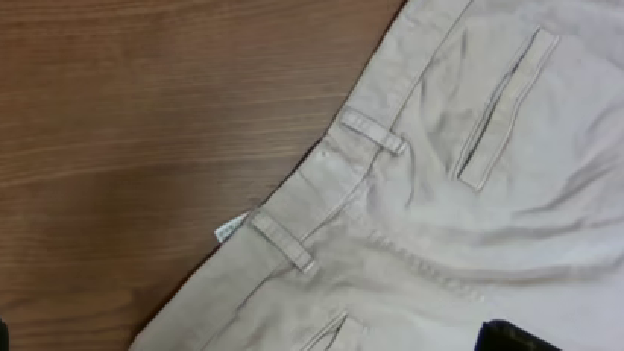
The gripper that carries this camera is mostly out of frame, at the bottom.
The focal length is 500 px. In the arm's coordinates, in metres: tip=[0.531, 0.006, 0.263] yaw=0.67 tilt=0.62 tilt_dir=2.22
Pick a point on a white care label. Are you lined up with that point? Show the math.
White care label: pixel (226, 230)
Going straight down, the gripper lands at: (232, 269)
Gap right in the picture ~ -0.005 m
Gap up in the picture ~ 0.028 m
Picture right, in the arm's axes = (cos(yaw), sin(yaw)) = (cos(0.67), sin(0.67)) = (0.784, 0.621)
Picture up, in the arm's axes = (-sin(yaw), cos(yaw)) = (-0.621, 0.784)
Move = gap right * picture right + gap up * picture up = -0.005 * (0.784, 0.621) + 0.028 * (-0.621, 0.784) = (-0.021, 0.019) m
Goal = tip + move = (0.531, 0.006) + (-0.021, 0.019) = (0.510, 0.025) m
Distance to move = sqrt((-0.021)**2 + 0.019**2) = 0.028 m
Lined up (within 0.02 m)? 0.028 >= 0.02, so no
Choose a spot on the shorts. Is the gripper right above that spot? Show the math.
Shorts: pixel (503, 192)
Going straight down, the gripper lands at: (232, 269)
Gap right in the picture ~ 0.202 m
Gap up in the picture ~ 0.059 m
Picture right, in the arm's axes = (cos(yaw), sin(yaw)) = (cos(0.67), sin(0.67)) = (0.784, 0.621)
Picture up, in the arm's axes = (-sin(yaw), cos(yaw)) = (-0.621, 0.784)
Move = gap right * picture right + gap up * picture up = 0.202 * (0.784, 0.621) + 0.059 * (-0.621, 0.784) = (0.122, 0.172) m
Goal = tip + move = (0.531, 0.006) + (0.122, 0.172) = (0.653, 0.178) m
Distance to move = sqrt(0.122**2 + 0.172**2) = 0.211 m
Lined up (within 0.02 m)? 0.211 >= 0.02, so no
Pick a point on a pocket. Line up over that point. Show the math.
Pocket: pixel (486, 142)
Going straight down, the gripper lands at: (232, 269)
Gap right in the picture ~ 0.192 m
Gap up in the picture ~ 0.097 m
Picture right, in the arm's axes = (cos(yaw), sin(yaw)) = (cos(0.67), sin(0.67)) = (0.784, 0.621)
Picture up, in the arm's axes = (-sin(yaw), cos(yaw)) = (-0.621, 0.784)
Move = gap right * picture right + gap up * picture up = 0.192 * (0.784, 0.621) + 0.097 * (-0.621, 0.784) = (0.090, 0.195) m
Goal = tip + move = (0.531, 0.006) + (0.090, 0.195) = (0.621, 0.201) m
Distance to move = sqrt(0.090**2 + 0.195**2) = 0.215 m
Lined up to begin with (within 0.02 m)? 0.215 >= 0.02, so no
